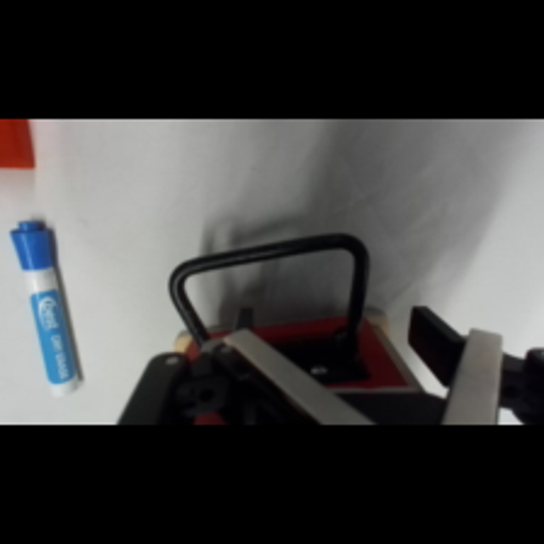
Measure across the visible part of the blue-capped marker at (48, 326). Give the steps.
True span ≈ 12.4 cm
Opposite edges: (28, 221), (62, 395)
Span in pixels = √((62 − 28)² + (395 − 221)²) = 177 px
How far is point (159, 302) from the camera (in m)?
0.206
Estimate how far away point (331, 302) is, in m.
0.207
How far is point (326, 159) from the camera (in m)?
0.179
